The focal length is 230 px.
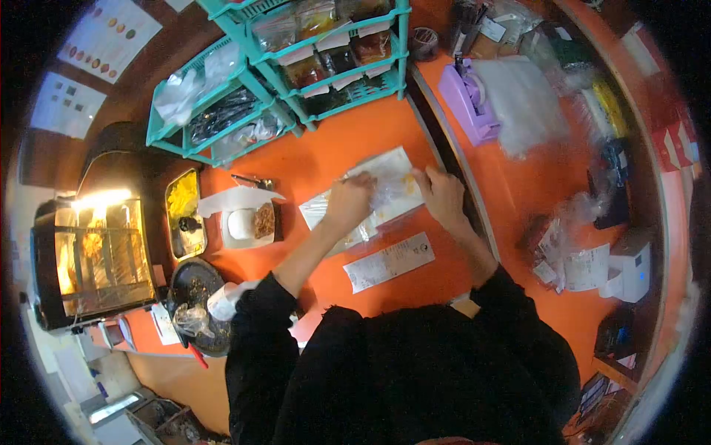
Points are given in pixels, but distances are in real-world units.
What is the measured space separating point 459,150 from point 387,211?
0.259 metres

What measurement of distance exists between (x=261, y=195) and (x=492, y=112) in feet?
2.132

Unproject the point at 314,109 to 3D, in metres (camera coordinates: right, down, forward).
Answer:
(-0.131, -0.346, 0.580)

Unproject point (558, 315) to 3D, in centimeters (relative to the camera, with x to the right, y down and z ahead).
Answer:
(49.2, 21.1, 37.3)

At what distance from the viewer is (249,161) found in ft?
2.099

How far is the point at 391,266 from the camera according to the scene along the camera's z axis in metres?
0.580

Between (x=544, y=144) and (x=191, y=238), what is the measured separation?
115.7 centimetres

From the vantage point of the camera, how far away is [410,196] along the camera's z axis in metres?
0.393

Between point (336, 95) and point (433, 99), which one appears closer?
point (433, 99)

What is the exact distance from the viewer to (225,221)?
59.6 centimetres

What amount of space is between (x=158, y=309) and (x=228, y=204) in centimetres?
64.7

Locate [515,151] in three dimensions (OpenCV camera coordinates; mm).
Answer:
(386, -195, 444)

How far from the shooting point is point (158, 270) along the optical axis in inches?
23.59

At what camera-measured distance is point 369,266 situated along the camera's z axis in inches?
23.19

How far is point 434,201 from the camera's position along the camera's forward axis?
13.78 inches

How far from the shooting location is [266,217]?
0.592m

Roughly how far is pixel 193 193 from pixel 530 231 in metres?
0.995

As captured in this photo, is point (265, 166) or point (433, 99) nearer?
point (433, 99)

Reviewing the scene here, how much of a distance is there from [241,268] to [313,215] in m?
0.356

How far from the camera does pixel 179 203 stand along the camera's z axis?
24.72 inches
